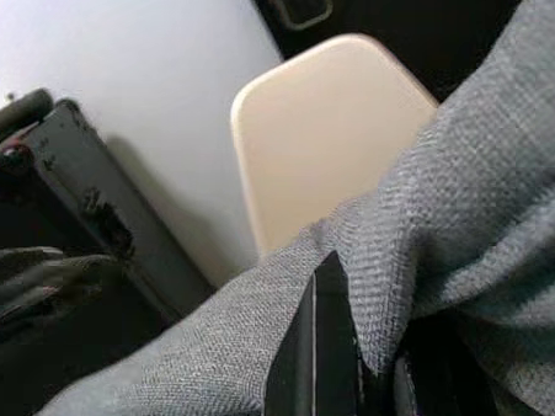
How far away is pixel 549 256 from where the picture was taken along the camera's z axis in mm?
62

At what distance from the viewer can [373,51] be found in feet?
2.03

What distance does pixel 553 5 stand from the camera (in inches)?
2.39

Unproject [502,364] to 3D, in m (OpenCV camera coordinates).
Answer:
(0.037, 0.025, 0.078)

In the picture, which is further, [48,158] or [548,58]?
[48,158]

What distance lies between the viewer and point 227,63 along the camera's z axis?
923 mm

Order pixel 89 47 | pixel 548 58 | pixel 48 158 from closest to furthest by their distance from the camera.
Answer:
1. pixel 548 58
2. pixel 48 158
3. pixel 89 47

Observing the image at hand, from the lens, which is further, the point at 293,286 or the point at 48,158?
the point at 48,158

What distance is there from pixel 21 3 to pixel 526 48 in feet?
3.13

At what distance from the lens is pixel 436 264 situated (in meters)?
0.07

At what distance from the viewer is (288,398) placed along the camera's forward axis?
0.07m

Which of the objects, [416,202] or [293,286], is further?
[293,286]

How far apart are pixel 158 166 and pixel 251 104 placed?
41.8cm

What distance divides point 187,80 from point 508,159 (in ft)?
3.02

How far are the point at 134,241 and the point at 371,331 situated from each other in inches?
29.43

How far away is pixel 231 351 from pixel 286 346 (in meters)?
0.03

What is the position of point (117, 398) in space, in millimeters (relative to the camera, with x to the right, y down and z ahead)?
(-37, 44, 119)

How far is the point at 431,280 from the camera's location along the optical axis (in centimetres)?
7.0

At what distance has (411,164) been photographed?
68 millimetres

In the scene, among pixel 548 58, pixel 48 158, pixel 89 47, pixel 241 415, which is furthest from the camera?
pixel 89 47

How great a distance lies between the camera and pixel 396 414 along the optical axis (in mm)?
71

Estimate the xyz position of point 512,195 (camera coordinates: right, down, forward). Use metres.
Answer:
(0.029, -0.002, 0.059)
